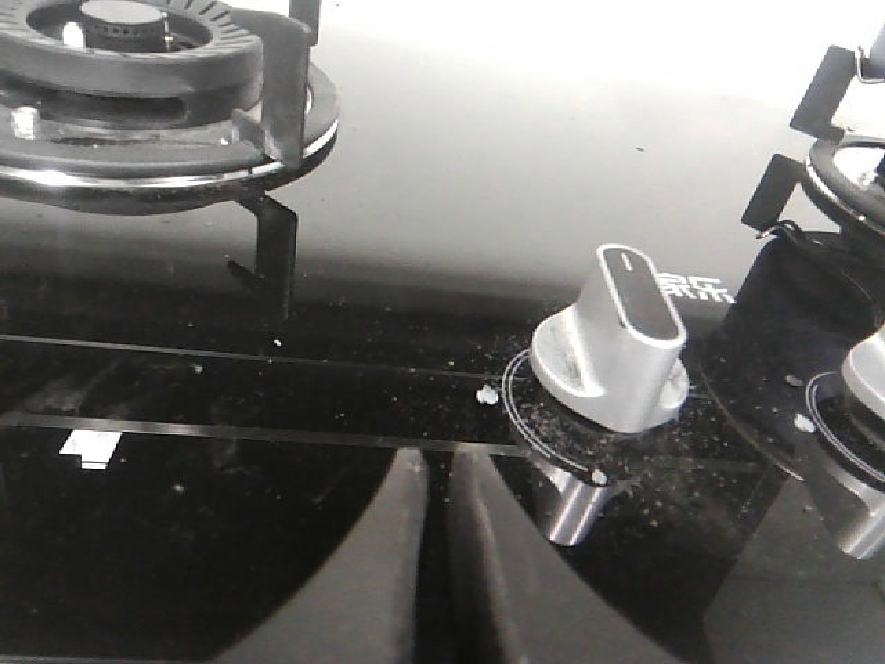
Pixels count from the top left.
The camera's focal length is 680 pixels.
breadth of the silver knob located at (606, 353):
4cm
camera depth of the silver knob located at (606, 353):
17cm
